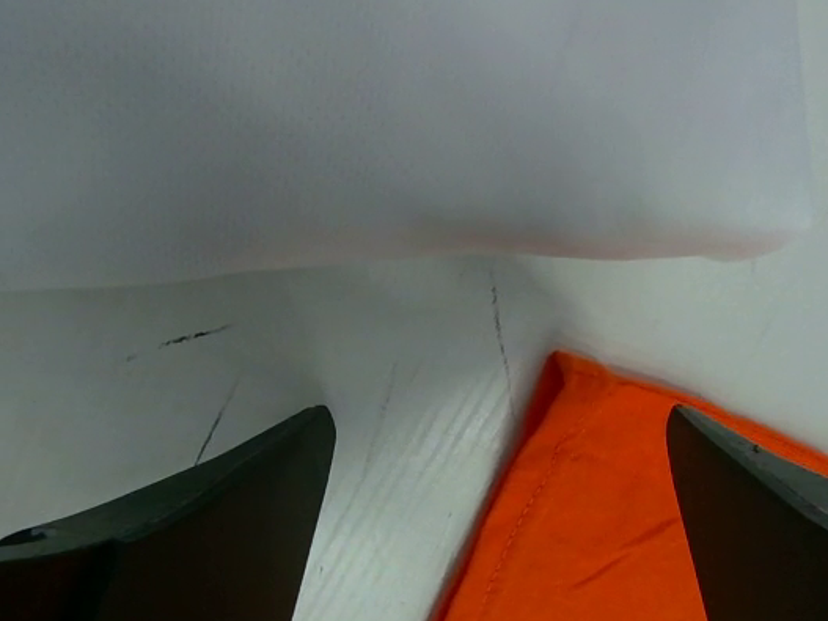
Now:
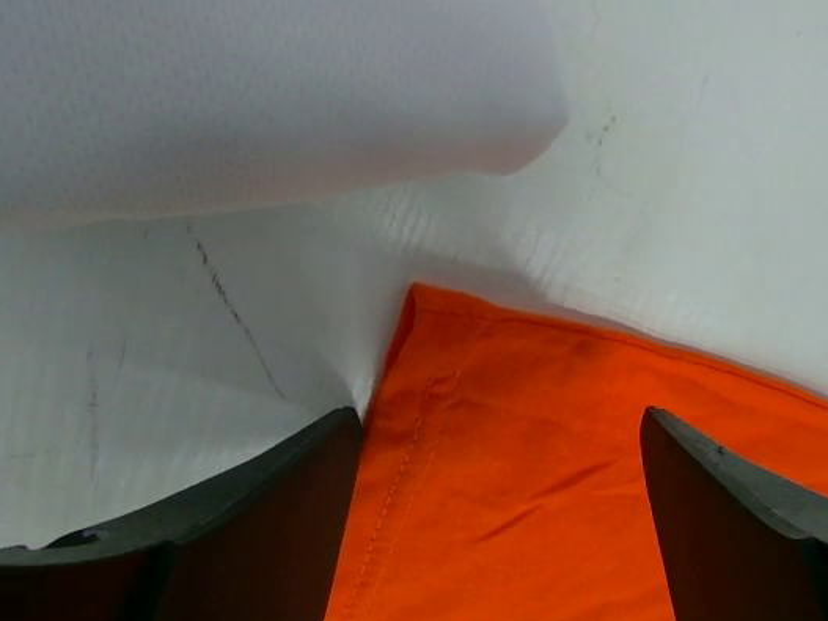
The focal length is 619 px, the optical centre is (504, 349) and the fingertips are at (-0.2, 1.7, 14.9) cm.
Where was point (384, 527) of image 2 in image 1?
[502, 568]
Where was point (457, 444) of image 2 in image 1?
[571, 494]
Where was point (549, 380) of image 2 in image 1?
[647, 440]
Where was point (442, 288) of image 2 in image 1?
[577, 356]
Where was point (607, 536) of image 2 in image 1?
[677, 587]
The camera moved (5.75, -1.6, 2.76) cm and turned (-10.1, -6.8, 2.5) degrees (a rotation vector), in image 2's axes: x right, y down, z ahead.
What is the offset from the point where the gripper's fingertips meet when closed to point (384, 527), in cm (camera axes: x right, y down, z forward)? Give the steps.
In image 1: (502, 568)
Lens distortion: small
With the camera's turn undone = (502, 568) rotated by (10.1, 6.8, -2.5) degrees = (581, 451)
Parallax in x = 581 − 384 = 197 px
Pixels from centre = 581 − 504 = 77 px
Depth = (focal length × move right − pixels from centre × move ahead) / parallax = (619 × 5.75 − 77 × 2.76) / 197 = (3559.25 − 212.52) / 197 = 3346.73 / 197 = 17.0 cm
Right of the camera = (x − centre x) × depth / focal length = (384 − 504) × 17.0 / 619 = -3.3 cm
Down from the camera = (y − centre y) × depth / focal length = (527 − 349) × 17.0 / 619 = 4.9 cm
From the fingertips = (right, down, depth) − fingertips = (-3.3, 4.9, 17.0) − (-0.2, 1.7, 14.9) = (-3.1, 3.2, 2.1) cm
Between the fingers? no
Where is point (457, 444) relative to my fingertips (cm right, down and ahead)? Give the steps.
In image 1: (571, 494)
Lens distortion: small
With the camera's turn undone = (571, 494) rotated by (10.1, 6.8, -2.5) degrees = (648, 379)
Parallax in x = 648 − 457 = 191 px
Pixels from centre = 648 − 504 = 144 px
Depth = (focal length × move right − pixels from centre × move ahead) / parallax = (619 × 5.75 − 144 × 2.76) / 191 = (3559.25 − 397.44) / 191 = 3161.81 / 191 = 16.6 cm
Right of the camera = (x − centre x) × depth / focal length = (457 − 504) × 16.6 / 619 = -1.3 cm
Down from the camera = (y − centre y) × depth / focal length = (444 − 349) × 16.6 / 619 = 2.5 cm
From the fingertips = (right, down, depth) − fingertips = (-1.3, 2.5, 16.6) − (-0.2, 1.7, 14.9) = (-1.1, 0.8, 1.7) cm
Between the fingers? maybe
